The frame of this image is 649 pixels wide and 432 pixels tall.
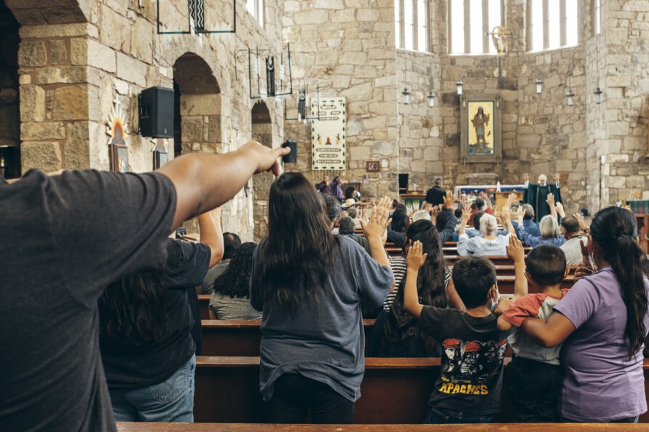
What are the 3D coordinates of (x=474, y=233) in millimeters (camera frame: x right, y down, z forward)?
(1311, 156, 5579)

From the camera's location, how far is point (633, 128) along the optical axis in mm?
13863

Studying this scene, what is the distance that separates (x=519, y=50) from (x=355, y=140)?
5.93m

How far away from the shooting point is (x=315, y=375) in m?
1.91

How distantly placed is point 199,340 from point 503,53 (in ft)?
52.2

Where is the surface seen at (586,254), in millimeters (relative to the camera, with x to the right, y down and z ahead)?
(1364, 203, 3314)

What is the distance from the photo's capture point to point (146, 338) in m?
1.90

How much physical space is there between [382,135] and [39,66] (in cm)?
1022

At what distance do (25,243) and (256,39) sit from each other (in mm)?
9727

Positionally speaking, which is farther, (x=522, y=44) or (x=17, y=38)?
(x=522, y=44)

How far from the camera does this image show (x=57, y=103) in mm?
4314

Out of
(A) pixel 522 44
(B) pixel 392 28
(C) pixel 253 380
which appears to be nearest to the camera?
(C) pixel 253 380

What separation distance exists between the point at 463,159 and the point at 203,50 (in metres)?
10.9

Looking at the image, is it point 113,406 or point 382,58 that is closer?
point 113,406

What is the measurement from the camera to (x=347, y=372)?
6.40 ft

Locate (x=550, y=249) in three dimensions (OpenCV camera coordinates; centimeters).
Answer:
(82, 12, 230)

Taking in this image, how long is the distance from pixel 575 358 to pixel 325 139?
1236 centimetres

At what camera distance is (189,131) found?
25.5 feet

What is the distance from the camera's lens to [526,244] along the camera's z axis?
5.50 metres

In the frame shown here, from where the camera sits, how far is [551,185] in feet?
42.1

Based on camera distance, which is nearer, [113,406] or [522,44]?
[113,406]

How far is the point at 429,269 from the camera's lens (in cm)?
268

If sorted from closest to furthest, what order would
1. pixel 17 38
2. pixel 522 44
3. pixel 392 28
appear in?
1. pixel 17 38
2. pixel 392 28
3. pixel 522 44
